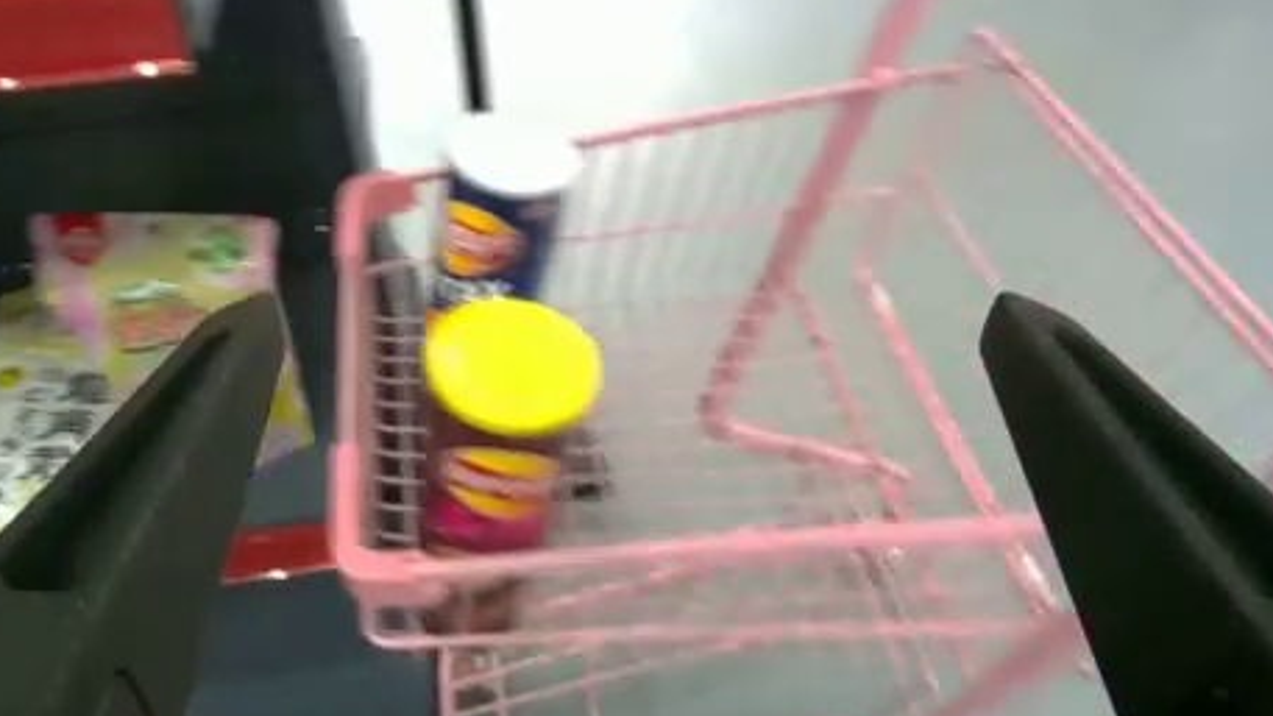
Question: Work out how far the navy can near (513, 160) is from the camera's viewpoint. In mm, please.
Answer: 476mm.

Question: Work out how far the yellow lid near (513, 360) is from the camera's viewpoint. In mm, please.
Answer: 357mm.

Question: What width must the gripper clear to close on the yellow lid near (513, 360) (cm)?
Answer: 6.8cm.

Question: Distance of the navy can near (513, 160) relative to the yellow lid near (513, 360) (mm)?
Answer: 159mm.

